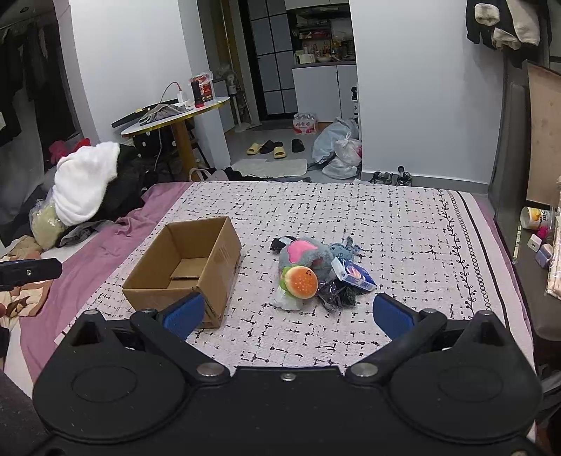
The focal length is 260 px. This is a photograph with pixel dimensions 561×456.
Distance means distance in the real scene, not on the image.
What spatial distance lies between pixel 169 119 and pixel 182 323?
104.1 centimetres

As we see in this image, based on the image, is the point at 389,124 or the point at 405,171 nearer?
the point at 389,124

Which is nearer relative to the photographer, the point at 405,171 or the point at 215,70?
the point at 405,171

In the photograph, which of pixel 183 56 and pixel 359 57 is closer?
pixel 359 57

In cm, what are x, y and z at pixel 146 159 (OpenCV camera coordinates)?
(-95.2, -48.5, 152.6)

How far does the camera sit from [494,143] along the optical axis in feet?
3.874

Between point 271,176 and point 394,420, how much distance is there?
1.918 m

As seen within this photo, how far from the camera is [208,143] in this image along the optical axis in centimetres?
188.2

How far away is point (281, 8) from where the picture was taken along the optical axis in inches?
92.30

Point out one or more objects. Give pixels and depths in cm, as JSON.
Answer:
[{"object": "grey-and-pink plush", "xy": [305, 254], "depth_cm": 42.7}, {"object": "open cardboard box", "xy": [186, 272], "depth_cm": 52.4}, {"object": "bed", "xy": [403, 238], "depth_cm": 52.5}, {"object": "burger plush", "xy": [301, 282], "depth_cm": 38.8}]

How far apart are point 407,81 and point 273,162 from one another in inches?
49.20

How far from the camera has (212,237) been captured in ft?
1.728

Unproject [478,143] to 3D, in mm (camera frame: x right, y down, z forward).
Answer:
(1175, -543, 1233)

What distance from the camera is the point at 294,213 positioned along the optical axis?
663 millimetres

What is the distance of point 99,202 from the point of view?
2.463 ft

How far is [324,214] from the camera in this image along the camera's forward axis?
0.638m

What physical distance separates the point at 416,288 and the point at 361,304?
0.350ft

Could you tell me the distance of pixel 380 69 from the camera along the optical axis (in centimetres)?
121.6
